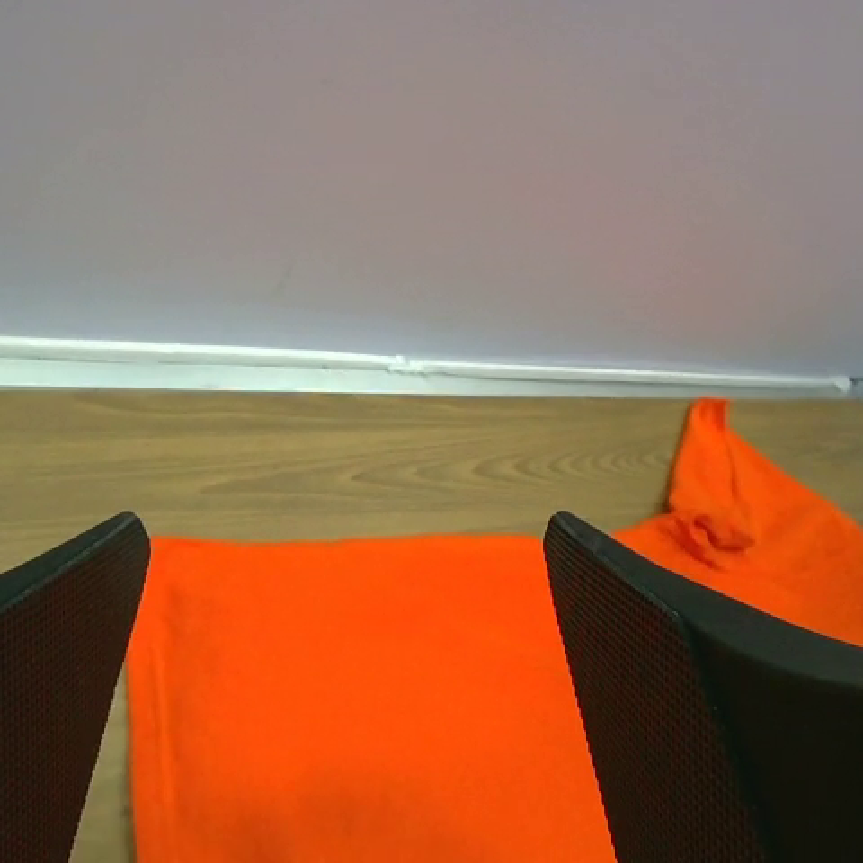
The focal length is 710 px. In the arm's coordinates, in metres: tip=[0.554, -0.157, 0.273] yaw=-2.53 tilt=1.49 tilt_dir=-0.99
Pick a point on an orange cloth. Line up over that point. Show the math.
Orange cloth: pixel (360, 700)
Where the gripper would land: (185, 750)
Gap right in the image ~ 0.088 m
Gap up in the image ~ 0.032 m
Image right, in the arm's axes = (cos(yaw), sin(yaw)) = (cos(-2.53), sin(-2.53)) = (-0.819, -0.574)
Image up, in the arm's axes = (-sin(yaw), cos(yaw)) = (0.574, -0.819)
Move = gap right * image right + gap up * image up = 0.088 * (-0.819, -0.574) + 0.032 * (0.574, -0.819) = (-0.054, -0.077) m
Goal = tip + move = (0.554, -0.157) + (-0.054, -0.077) = (0.500, -0.234) m
Distance to move = sqrt((-0.054)**2 + (-0.077)**2) = 0.094 m
Lined up already (within 0.02 m)? 0.094 >= 0.02, so no
